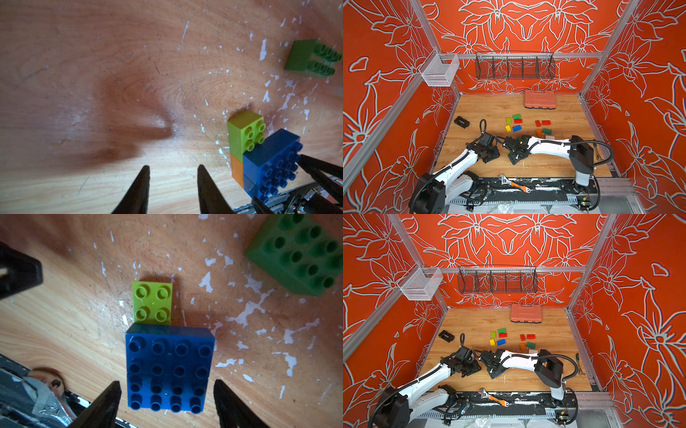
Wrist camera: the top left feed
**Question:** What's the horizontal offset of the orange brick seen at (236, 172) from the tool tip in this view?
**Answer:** Right 8.6 cm

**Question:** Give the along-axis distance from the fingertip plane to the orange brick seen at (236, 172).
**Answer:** 4.4 cm

